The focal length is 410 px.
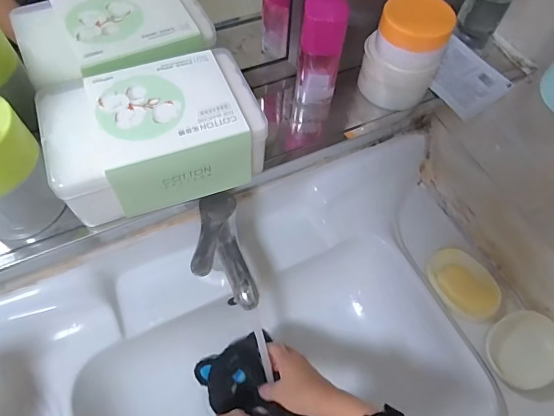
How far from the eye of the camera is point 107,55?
0.367 meters

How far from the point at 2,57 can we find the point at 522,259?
2.340 ft

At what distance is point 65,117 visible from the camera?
32.9cm

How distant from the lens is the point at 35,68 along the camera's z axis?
1.173ft

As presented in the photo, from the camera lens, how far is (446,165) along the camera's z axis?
2.355ft

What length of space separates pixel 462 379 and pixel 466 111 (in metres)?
0.374

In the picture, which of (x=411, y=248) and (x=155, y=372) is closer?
(x=155, y=372)

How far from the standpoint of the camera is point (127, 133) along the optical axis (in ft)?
1.054

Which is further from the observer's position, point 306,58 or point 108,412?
point 108,412

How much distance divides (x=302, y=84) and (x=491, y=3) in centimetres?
23.1

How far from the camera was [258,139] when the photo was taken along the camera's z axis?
0.347 metres

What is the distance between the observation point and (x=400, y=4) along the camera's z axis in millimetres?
386

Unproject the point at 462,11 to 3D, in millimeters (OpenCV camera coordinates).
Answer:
(211, -223, 459)

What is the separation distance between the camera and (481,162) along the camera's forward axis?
64.6 centimetres

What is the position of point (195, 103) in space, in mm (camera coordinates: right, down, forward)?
(-68, -88, 342)

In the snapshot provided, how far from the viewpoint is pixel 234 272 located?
524 millimetres

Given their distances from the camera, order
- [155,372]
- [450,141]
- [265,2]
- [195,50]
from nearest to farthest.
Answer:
1. [195,50]
2. [265,2]
3. [155,372]
4. [450,141]

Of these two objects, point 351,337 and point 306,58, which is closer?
point 306,58

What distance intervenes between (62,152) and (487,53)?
0.507 m

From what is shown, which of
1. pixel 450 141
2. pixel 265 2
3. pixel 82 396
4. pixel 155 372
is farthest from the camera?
pixel 450 141

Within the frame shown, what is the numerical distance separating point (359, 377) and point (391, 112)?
16.13 inches

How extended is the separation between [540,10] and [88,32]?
1.630ft

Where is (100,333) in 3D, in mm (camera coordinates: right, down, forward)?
(-236, 168, 565)
